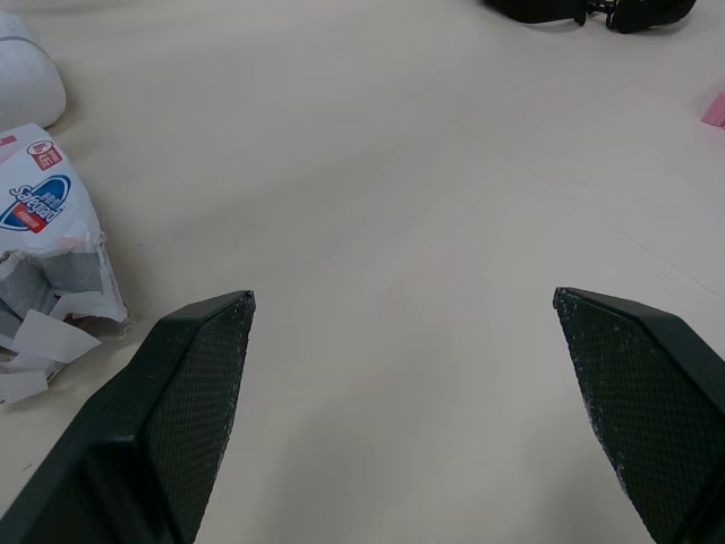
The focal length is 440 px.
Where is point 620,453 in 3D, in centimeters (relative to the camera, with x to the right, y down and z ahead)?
(4.5, 3.2, 7.7)

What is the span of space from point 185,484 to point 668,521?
0.236 ft

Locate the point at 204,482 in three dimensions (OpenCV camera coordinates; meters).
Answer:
(-0.026, 0.034, 0.072)

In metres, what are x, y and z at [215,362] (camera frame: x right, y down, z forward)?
(-0.026, 0.016, 0.077)

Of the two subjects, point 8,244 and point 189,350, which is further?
point 8,244

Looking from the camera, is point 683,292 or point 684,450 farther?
point 683,292

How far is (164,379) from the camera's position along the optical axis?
0.061m

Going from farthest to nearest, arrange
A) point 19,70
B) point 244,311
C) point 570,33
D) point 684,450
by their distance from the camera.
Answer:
point 570,33 → point 19,70 → point 244,311 → point 684,450

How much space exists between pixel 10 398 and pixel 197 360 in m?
0.117

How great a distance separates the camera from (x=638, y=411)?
0.072 m

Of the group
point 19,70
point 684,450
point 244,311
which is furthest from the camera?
point 19,70

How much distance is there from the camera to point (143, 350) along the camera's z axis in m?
0.067

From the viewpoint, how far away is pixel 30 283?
0.463ft

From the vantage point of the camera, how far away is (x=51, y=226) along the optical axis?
166mm

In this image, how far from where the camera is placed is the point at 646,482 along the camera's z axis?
0.070 metres

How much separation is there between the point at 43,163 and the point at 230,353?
16.4 centimetres

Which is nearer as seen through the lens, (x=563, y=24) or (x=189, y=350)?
(x=189, y=350)

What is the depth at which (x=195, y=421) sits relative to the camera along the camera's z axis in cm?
6.9

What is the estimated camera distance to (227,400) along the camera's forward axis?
0.271 ft

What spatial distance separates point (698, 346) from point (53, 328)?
0.546 feet

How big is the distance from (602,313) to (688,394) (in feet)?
0.078

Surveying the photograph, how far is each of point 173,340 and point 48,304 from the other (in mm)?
110

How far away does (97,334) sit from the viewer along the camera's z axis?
6.51 inches
